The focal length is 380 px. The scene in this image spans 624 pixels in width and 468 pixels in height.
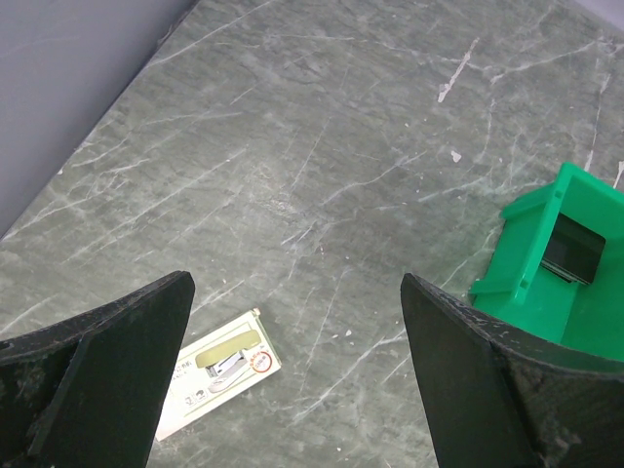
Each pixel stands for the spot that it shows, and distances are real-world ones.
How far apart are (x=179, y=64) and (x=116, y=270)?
0.217 m

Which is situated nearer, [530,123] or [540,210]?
[540,210]

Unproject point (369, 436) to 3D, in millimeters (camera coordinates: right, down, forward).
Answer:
(53, 182, 346)

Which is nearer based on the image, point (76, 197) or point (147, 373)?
point (147, 373)

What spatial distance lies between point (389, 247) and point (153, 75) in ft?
0.970

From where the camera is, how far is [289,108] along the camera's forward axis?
398 mm

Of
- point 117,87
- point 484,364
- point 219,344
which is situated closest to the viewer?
point 484,364

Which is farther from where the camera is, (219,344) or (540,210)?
(540,210)

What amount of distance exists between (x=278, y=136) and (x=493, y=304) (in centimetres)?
25.9

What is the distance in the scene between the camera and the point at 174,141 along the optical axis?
37.5 cm

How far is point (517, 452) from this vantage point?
0.246 feet

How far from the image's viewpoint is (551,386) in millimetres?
64

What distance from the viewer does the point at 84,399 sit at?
0.082 meters

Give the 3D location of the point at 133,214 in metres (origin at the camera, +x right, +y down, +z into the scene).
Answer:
(-0.167, -0.021, 0.356)

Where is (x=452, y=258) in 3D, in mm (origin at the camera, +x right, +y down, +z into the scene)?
(145, 23, 391)

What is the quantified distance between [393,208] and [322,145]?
0.098 m

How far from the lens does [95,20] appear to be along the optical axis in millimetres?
329

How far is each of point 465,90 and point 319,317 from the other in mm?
304

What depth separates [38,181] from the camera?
35.3 centimetres

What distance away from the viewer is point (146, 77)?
0.383m

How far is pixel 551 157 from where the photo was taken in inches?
16.96

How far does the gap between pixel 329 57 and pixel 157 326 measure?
14.86 inches

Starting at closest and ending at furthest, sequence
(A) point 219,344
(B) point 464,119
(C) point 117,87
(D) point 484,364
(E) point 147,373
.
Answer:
1. (D) point 484,364
2. (E) point 147,373
3. (A) point 219,344
4. (C) point 117,87
5. (B) point 464,119
